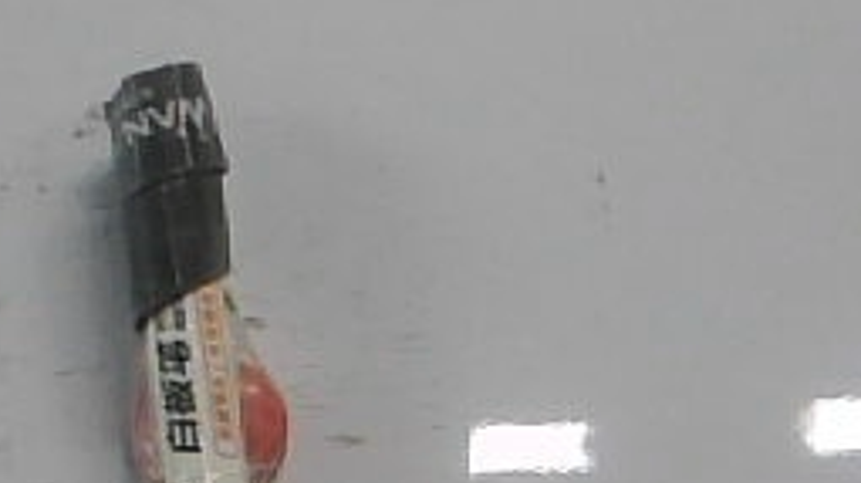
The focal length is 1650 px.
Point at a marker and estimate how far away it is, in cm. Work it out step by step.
Position in the image: (170, 167)
Edge pixels: (150, 421), (240, 411)
Span in the image = √((240 − 150)² + (421 − 411)²) = 91 px
True span ≈ 1.7 cm
Distance = focal length × true span ÷ span in the image = 1650 × 1.7 ÷ 91 = 30.8 cm
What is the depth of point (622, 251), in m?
0.333
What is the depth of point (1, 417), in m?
0.328
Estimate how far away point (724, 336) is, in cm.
33.1
